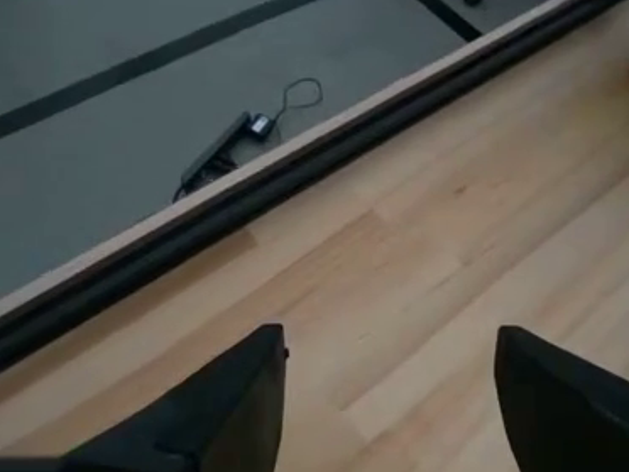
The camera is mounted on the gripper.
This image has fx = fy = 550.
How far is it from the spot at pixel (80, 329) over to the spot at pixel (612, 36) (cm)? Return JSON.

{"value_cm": 52.1}

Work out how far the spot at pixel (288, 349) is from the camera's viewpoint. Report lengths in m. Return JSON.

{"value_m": 0.333}

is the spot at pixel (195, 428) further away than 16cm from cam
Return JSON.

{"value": false}

